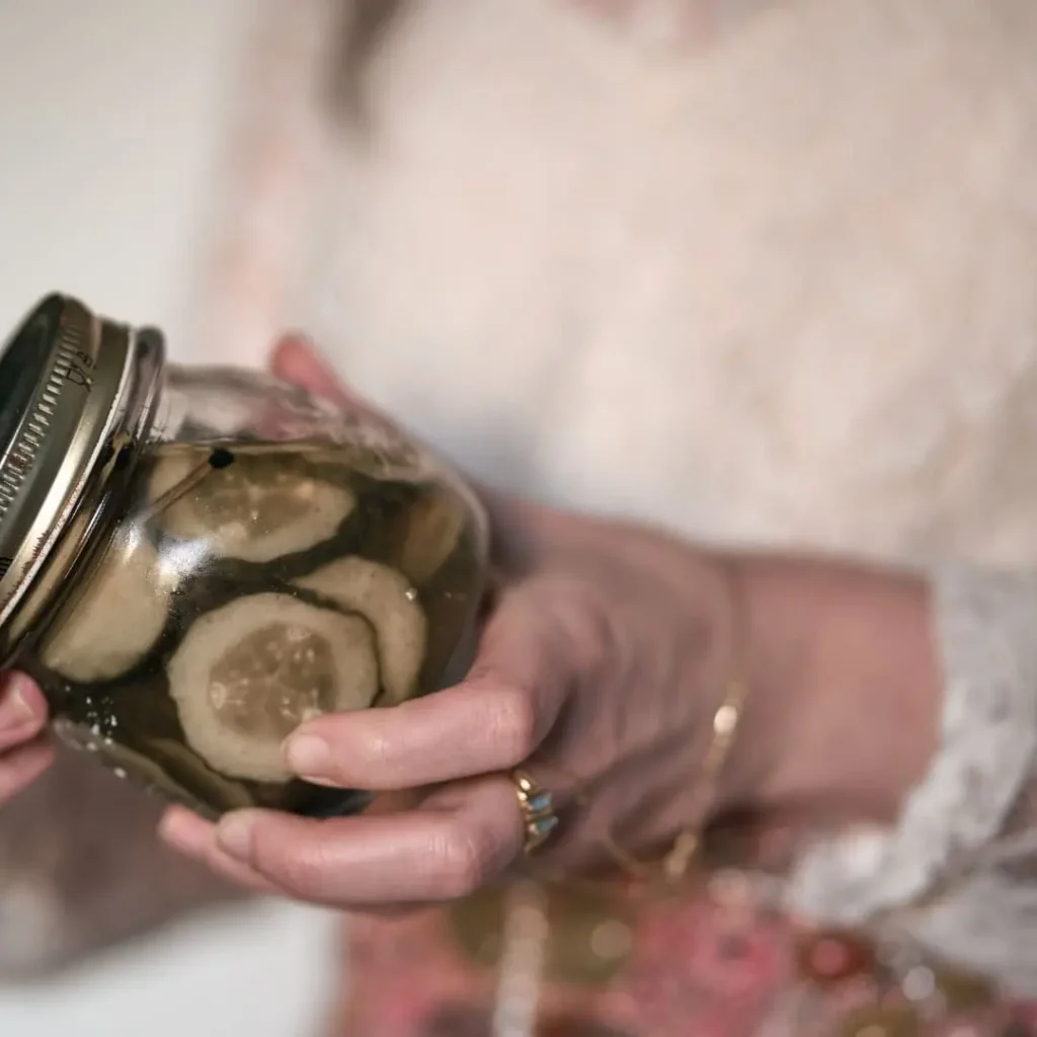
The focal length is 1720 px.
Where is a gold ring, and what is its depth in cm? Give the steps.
Position in the image: (534, 811)
Edges: (524, 771), (542, 846)
Apparent size = √((542 − 524)² + (846 − 771)²) = 77 px
Real size ≈ 1.5 cm
Distance = focal length × real size / apparent size = 1720 × 1.5 / 77 = 33.5 cm
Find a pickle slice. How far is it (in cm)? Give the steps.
Position in the image: (267, 679)
Edges: (180, 724), (370, 627)
Apparent size = √((370 − 180)² + (724 − 627)²) = 213 px
Real size ≈ 3.9 cm
Distance = focal length × real size / apparent size = 1720 × 3.9 / 213 = 31.5 cm
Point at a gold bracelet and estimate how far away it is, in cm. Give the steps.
Position in the image: (704, 784)
Edges: (640, 877), (739, 595)
Apparent size = √((739 − 640)² + (877 − 595)²) = 299 px
Real size ≈ 7.3 cm
Distance = focal length × real size / apparent size = 1720 × 7.3 / 299 = 42.0 cm
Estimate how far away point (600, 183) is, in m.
0.477
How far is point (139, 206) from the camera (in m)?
0.538
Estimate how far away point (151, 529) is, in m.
0.308
